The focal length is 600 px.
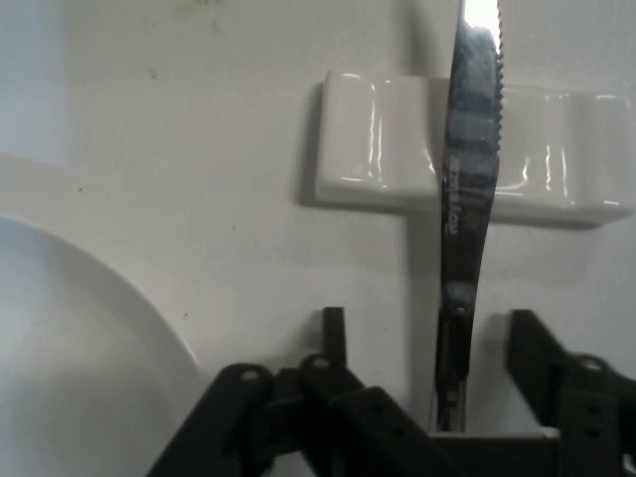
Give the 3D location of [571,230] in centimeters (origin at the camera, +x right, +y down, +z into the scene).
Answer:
(8.6, -0.3, 20.7)

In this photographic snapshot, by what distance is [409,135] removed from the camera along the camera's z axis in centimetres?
19.1

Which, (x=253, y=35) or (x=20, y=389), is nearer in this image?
(x=20, y=389)

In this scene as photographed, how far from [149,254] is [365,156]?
0.253 ft

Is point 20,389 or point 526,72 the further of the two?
point 526,72

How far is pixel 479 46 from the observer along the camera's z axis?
0.597 feet

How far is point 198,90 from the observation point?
0.205 m

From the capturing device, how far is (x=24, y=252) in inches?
6.94

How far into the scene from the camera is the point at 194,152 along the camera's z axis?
0.202m

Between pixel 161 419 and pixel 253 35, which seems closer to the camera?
pixel 161 419

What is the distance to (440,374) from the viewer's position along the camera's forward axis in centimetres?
19.2

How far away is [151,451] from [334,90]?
0.412 ft

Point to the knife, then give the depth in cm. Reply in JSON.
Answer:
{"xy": [468, 190], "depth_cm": 18.6}

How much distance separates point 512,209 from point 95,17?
0.153m

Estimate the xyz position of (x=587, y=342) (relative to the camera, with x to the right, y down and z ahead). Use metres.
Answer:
(0.090, 0.035, 0.203)

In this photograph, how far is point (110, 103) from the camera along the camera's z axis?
20.3 cm

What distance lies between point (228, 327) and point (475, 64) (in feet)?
0.372

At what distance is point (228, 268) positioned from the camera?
19.9cm
